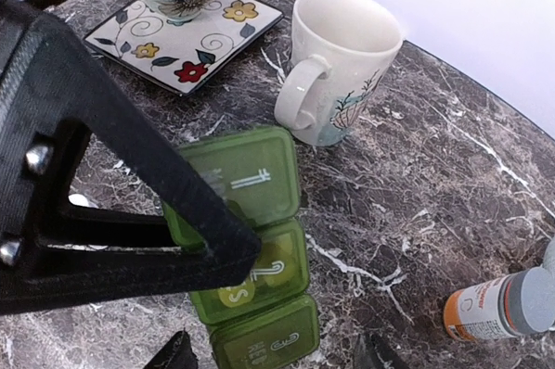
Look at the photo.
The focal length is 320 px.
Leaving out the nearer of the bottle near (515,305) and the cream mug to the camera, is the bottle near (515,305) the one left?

no

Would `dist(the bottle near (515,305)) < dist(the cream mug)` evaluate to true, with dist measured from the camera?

yes

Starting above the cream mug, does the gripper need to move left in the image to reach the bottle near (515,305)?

no

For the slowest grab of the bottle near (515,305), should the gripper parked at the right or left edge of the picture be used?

left

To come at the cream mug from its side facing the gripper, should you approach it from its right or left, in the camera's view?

left

